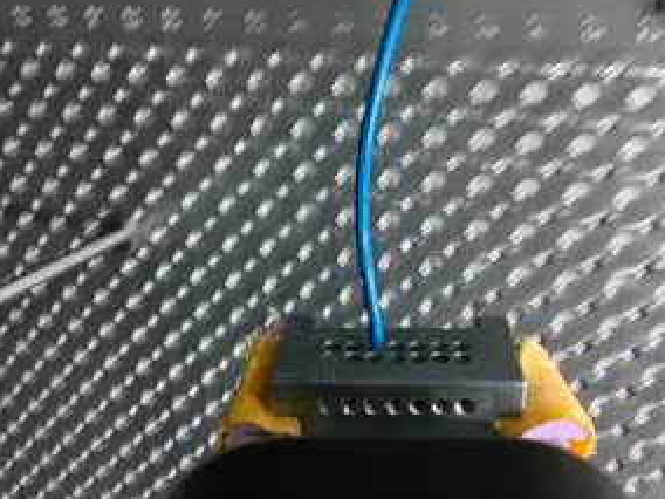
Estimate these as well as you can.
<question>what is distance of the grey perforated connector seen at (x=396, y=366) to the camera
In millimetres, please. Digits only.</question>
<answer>113</answer>
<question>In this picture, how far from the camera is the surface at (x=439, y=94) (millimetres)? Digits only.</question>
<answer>292</answer>
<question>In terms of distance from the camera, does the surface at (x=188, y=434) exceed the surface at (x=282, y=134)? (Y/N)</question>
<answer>Y</answer>
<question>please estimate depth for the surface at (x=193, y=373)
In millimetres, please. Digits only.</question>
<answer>389</answer>
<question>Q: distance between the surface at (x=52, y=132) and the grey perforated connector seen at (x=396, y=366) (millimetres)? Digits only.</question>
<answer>302</answer>
